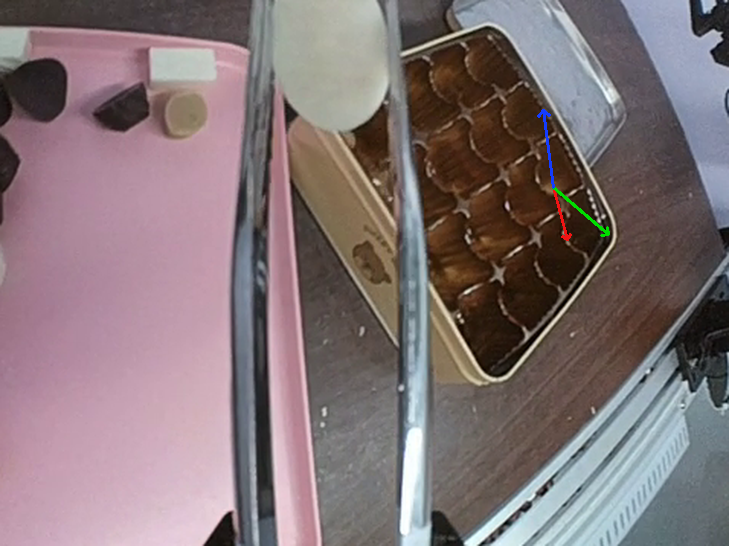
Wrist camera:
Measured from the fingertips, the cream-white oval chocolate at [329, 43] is 10.1 cm away.
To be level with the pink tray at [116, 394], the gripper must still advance 11.6 cm.
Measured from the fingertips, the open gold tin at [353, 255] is 20.0 cm away.
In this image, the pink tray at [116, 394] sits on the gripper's left.
